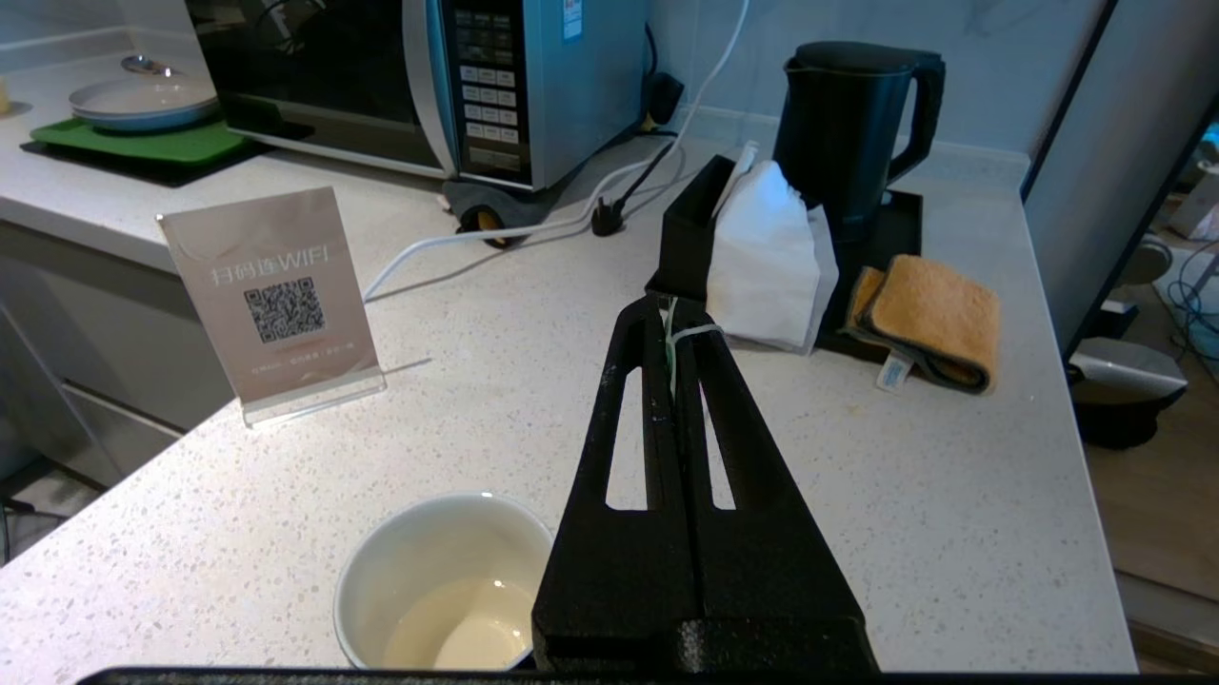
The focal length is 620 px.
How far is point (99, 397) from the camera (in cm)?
105.9
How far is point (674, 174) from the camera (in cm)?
81.5
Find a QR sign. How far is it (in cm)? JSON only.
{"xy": [286, 307], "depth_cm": 42.3}
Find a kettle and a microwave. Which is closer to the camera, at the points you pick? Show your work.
Kettle: at (849, 77), depth ≈ 57.5 cm
Microwave: at (442, 88), depth ≈ 64.1 cm
Comparison: 57.5 < 64.1
Closer: kettle
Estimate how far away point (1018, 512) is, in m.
0.401
